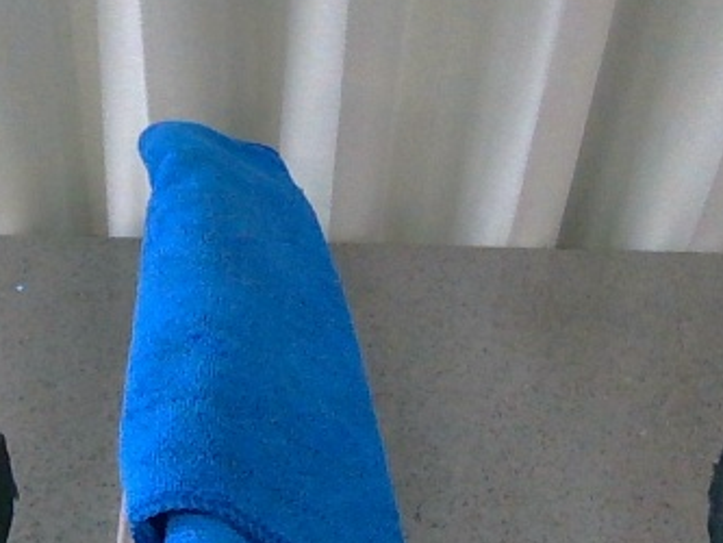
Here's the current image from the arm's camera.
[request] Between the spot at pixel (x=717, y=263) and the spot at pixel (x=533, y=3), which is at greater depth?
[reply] the spot at pixel (x=717, y=263)
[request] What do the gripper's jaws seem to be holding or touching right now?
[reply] Nothing that can be seen
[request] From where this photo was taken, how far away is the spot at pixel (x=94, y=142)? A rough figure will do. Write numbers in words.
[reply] seventy centimetres
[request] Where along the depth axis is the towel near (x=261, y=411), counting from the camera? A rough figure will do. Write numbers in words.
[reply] thirty-two centimetres
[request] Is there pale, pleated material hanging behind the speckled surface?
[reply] Yes, it is.
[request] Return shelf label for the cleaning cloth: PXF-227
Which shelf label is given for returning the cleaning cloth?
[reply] PXF-227
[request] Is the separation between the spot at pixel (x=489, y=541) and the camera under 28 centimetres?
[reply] no
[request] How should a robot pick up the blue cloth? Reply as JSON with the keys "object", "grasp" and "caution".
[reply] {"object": "blue cloth", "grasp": "pinch a fold of the fabric and lift slowly", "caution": "it is soft and may be covering something, so check underneath as it lifts"}
